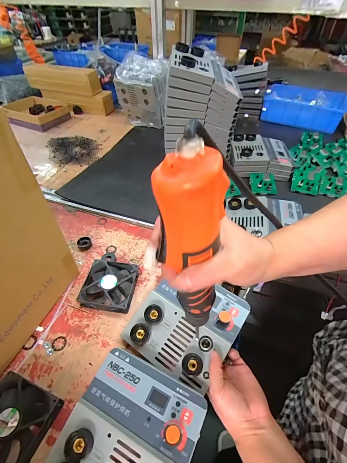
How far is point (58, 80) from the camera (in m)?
1.060
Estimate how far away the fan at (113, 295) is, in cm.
45.6
